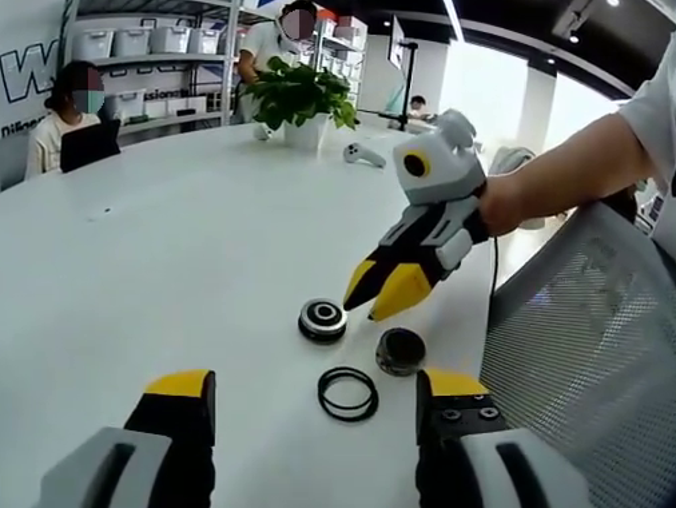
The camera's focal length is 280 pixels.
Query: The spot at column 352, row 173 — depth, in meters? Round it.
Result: 0.71 m
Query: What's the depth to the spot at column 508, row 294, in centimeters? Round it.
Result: 32 cm
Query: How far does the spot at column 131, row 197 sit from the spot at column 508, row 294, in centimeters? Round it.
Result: 66 cm
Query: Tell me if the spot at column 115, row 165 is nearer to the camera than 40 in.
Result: Yes
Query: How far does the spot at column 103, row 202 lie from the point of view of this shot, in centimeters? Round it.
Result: 41 cm
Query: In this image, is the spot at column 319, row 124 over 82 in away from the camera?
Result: No
